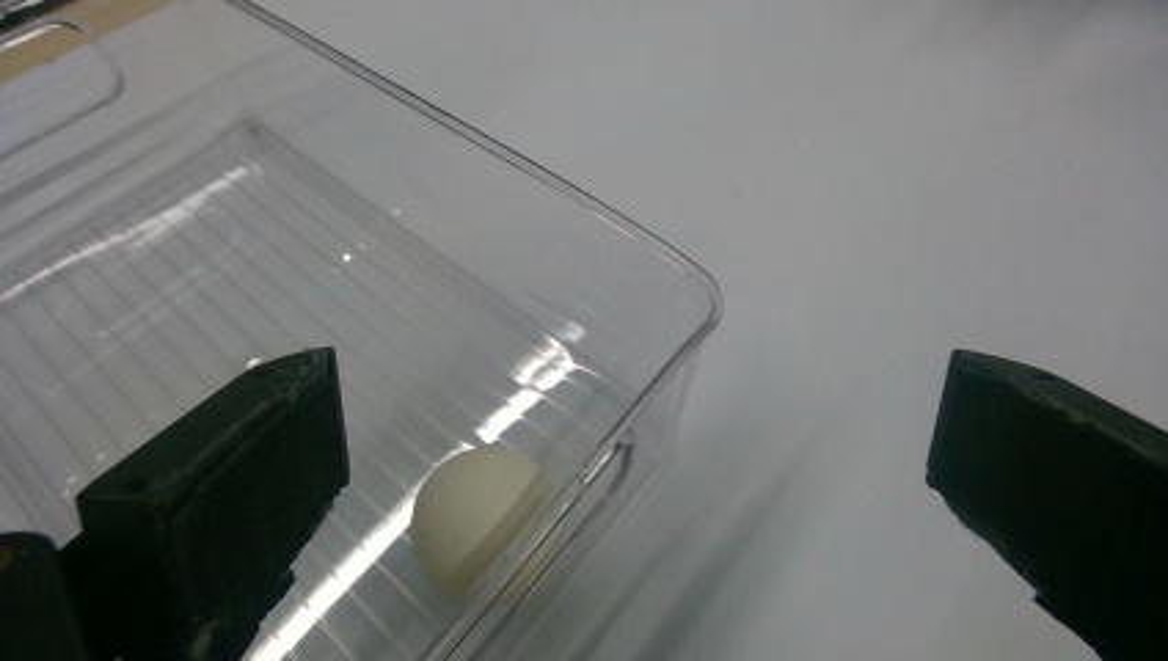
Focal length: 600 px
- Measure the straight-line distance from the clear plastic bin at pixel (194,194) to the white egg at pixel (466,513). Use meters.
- 0.208 meters
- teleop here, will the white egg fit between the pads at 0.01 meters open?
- nope
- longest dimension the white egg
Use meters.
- 0.040 meters
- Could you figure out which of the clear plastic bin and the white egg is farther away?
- the clear plastic bin
